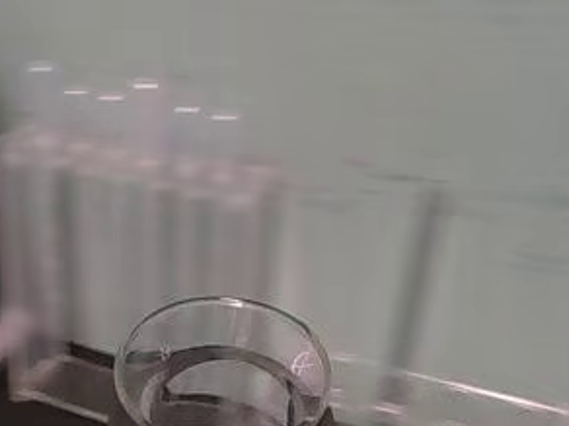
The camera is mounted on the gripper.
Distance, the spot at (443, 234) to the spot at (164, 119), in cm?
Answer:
about 16.7 cm
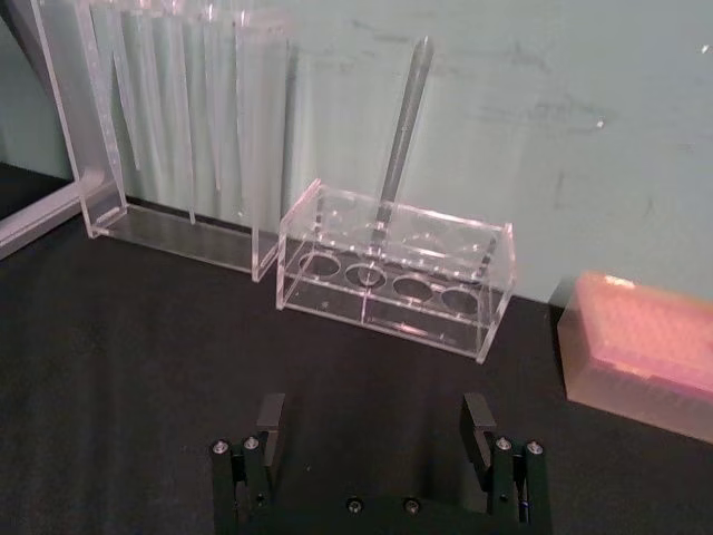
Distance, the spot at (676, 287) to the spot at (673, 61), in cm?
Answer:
about 16.7 cm
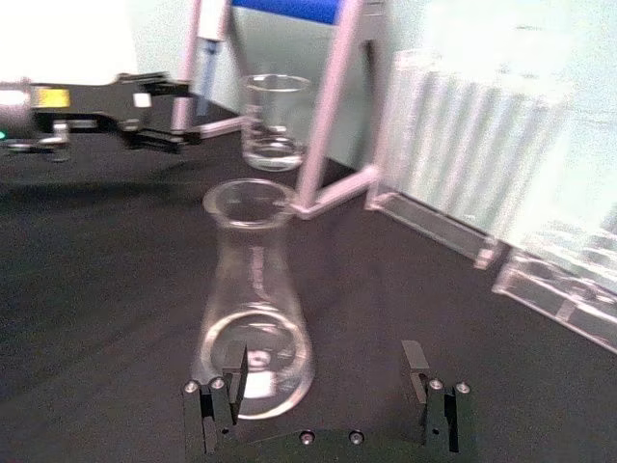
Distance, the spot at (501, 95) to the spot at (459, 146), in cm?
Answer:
about 7.1 cm
